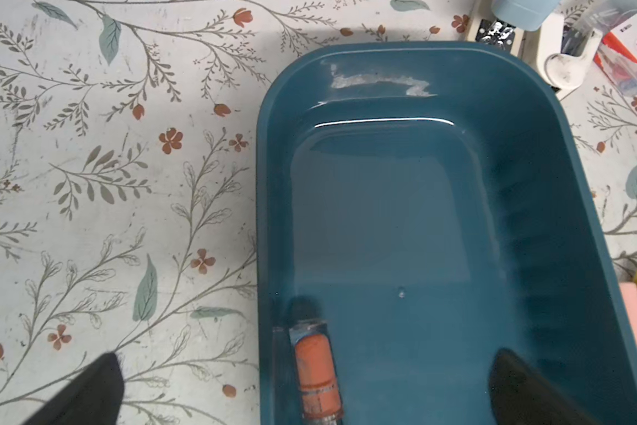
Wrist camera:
To line the gripper up with the orange-filled tube at (317, 380), it should move eight millimetres to the right and ninety-two millimetres down.
The fingertips would draw level with the orange-filled tube at (317, 380) after a forward move of sixty millimetres.
